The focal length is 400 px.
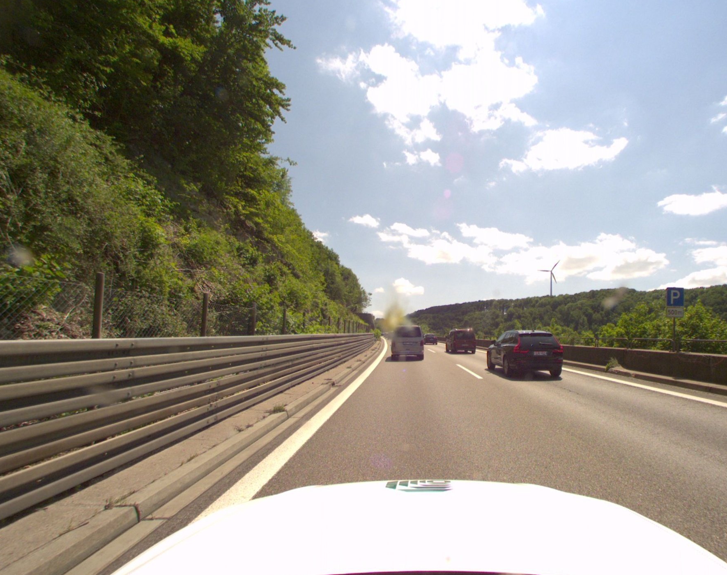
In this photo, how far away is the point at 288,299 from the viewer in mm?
20915

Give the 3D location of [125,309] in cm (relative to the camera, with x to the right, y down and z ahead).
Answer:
(-471, 48, 869)

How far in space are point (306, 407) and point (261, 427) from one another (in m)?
2.34

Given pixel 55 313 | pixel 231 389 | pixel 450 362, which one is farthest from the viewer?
pixel 450 362

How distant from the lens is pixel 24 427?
3362 mm

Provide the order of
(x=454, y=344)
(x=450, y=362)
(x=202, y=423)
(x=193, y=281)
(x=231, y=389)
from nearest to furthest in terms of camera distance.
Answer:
1. (x=202, y=423)
2. (x=231, y=389)
3. (x=193, y=281)
4. (x=450, y=362)
5. (x=454, y=344)

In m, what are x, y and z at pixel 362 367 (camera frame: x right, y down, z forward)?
(0.03, 3.63, 18.06)

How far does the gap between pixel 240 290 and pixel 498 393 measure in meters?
8.11

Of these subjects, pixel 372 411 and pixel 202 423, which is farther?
pixel 372 411

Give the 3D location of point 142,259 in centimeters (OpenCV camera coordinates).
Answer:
(-421, -49, 845)

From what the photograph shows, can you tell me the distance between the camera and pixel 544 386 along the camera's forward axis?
10.4m

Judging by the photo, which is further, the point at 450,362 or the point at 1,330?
the point at 450,362

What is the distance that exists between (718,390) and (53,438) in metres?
11.9

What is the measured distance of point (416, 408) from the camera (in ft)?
25.6

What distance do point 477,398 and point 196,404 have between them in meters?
5.73

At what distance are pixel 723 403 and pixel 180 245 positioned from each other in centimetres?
1514

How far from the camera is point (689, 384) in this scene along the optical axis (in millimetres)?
9158

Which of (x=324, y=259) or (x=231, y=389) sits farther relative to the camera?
(x=324, y=259)

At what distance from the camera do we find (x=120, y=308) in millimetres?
9134

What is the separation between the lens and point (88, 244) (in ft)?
27.6

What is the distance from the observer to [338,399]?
916cm

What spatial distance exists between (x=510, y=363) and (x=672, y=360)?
478cm

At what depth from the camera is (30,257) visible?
726 centimetres
